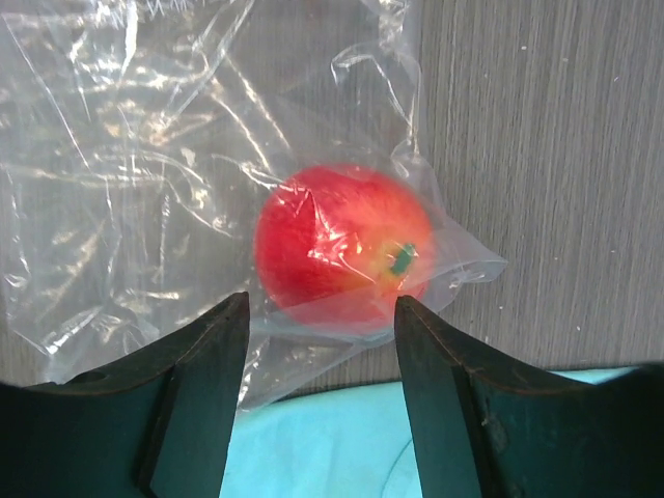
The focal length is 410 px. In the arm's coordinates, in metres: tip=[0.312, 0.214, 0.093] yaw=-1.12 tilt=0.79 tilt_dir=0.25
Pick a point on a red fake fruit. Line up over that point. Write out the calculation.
Red fake fruit: at (342, 248)
Spot straight below the gripper: (313, 294)
Offset right in the picture ≈ 0.010 m
Offset up in the picture ≈ 0.020 m
Picture right, in the arm's axes = (cos(yaw), sin(yaw)) = (cos(-1.12), sin(-1.12)) = (0.436, -0.900)
Picture up, in the arm's axes = (-sin(yaw), cos(yaw)) = (0.900, 0.436)
Move = offset right · picture right + offset up · picture up = 0.010 · (0.436, -0.900) + 0.020 · (0.900, 0.436) = (0.022, 0.000) m
New position = tip + move = (0.312, 0.214) + (0.022, 0.000) = (0.334, 0.214) m
Length of the move = √(0.022² + 0.000²) = 0.022 m
Already lined up (within 0.02 m)? 0.022 ≥ 0.02, so no
